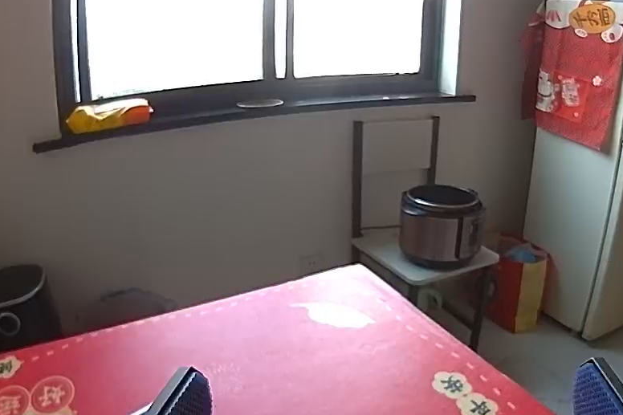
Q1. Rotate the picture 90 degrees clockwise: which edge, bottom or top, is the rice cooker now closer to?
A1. Bottom.

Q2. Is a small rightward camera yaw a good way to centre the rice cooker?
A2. Yes.

